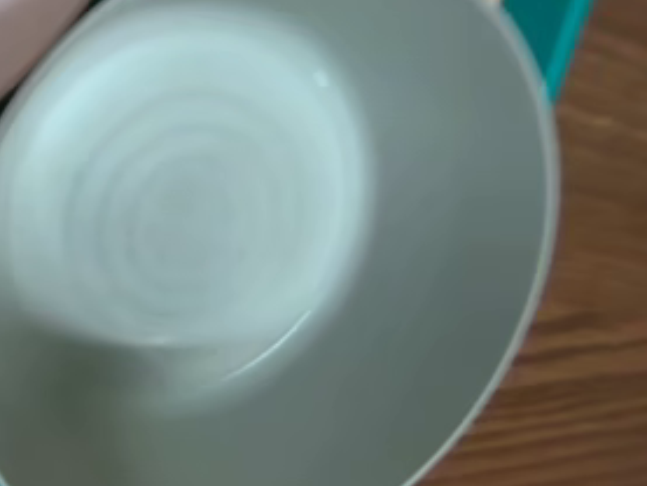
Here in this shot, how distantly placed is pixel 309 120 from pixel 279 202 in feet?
0.065

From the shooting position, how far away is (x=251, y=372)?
0.616ft

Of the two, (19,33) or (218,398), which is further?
(218,398)

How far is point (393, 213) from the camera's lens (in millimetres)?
185

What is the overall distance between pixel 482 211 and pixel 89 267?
85 mm

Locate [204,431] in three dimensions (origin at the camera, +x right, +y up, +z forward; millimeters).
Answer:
(-28, -44, 176)

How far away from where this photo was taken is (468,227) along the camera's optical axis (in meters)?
0.174

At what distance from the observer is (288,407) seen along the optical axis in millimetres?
183

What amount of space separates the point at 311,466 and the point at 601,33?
14.3 cm

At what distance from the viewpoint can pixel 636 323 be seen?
28.3 cm

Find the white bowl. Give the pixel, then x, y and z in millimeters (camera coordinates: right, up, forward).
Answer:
[260,234], at (-15, 2, 180)

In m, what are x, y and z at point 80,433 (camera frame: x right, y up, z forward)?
(-0.051, -0.040, 0.151)

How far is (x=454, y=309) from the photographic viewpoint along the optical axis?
7.00 inches

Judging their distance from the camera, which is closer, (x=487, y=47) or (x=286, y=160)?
(x=487, y=47)

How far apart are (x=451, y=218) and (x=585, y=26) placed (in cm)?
8.2

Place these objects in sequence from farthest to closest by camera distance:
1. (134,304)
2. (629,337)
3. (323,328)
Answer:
(629,337) → (323,328) → (134,304)

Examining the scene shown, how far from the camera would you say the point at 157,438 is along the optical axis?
16.8 cm

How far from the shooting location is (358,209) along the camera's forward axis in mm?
188
